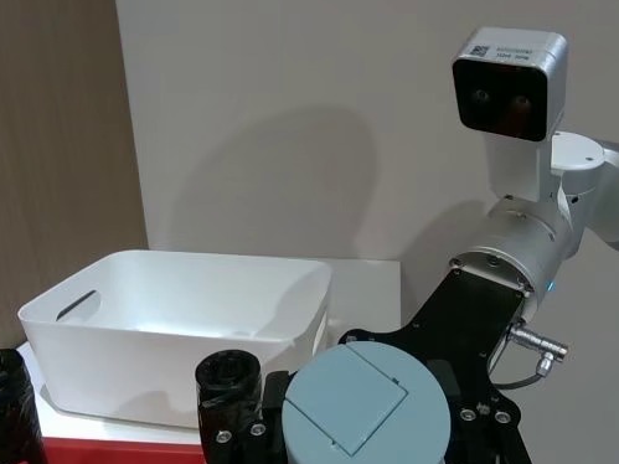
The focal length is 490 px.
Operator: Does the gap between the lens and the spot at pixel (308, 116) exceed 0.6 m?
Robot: yes
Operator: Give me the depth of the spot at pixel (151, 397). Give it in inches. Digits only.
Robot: 19.2
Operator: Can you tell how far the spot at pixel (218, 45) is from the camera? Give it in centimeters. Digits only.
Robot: 83.4
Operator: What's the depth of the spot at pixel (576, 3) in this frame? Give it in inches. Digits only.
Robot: 28.4
